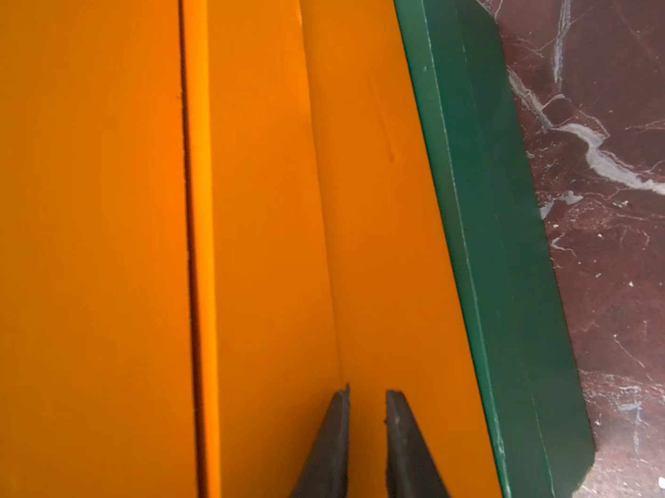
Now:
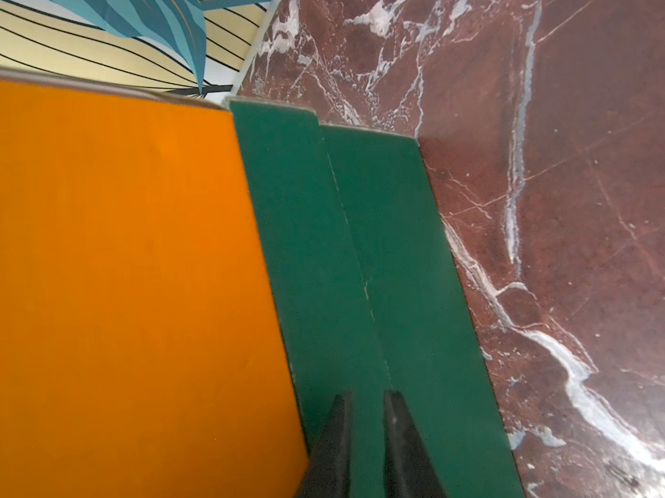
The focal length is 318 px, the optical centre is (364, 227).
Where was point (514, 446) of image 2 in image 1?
[544, 216]
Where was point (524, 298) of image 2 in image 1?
[562, 104]
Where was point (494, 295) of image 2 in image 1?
[541, 109]
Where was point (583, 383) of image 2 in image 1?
[599, 148]
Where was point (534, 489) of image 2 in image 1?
[556, 243]
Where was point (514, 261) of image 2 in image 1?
[557, 81]
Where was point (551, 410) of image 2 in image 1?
[574, 177]
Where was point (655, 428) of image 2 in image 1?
[645, 160]
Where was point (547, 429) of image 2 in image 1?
[570, 192]
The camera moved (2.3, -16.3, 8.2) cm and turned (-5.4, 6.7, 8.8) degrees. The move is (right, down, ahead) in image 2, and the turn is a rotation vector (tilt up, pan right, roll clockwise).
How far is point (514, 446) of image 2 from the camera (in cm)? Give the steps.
In image 1: (544, 216)
Lens distortion: small, but non-square pixels can throw off triangulation
Depth ≈ 17.4 cm
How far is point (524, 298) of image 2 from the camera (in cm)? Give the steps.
In image 1: (562, 104)
Lens distortion: small, but non-square pixels can throw off triangulation
Depth ≈ 16.2 cm
